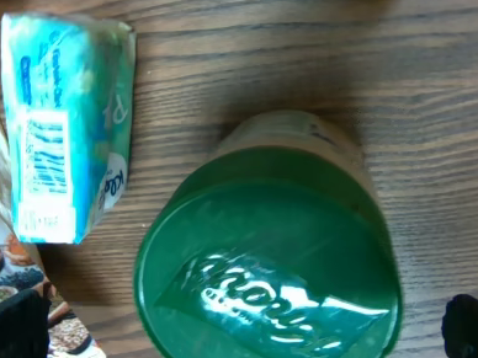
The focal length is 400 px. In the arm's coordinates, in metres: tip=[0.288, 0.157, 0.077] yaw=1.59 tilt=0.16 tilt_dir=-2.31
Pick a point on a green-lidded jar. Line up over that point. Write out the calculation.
Green-lidded jar: at (269, 293)
Where the gripper would land: (255, 311)
Gap right in the image ≈ 0.003 m
Gap up in the image ≈ 0.005 m
Image right, in the arm's axes = (cos(yaw), sin(yaw)) = (cos(1.59), sin(1.59)) = (-0.019, 1.000)
Image up, in the arm's axes = (-sin(yaw), cos(yaw)) = (-1.000, -0.019)
Move = gap right * image right + gap up * image up = 0.003 * (-0.019, 1.000) + 0.005 * (-1.000, -0.019) = (-0.005, 0.003) m
Target = tip + move = (0.288, 0.157) + (-0.005, 0.003) = (0.283, 0.160) m
Length of the move = sqrt((-0.005)^2 + 0.003^2) = 0.006 m
Lined up before the move (within 0.02 m)? 0.006 < 0.02, so yes
